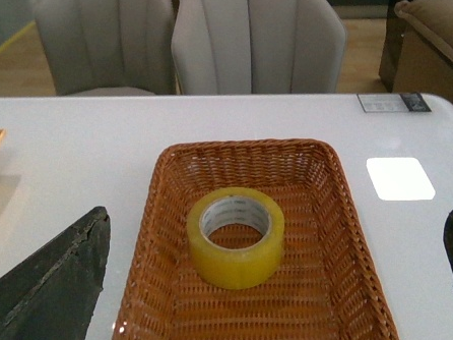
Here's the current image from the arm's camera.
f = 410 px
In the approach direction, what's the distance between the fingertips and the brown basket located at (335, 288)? About 215 mm
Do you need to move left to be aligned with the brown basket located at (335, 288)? No
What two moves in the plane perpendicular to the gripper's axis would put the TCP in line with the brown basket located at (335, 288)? Right by 91 mm and down by 298 mm
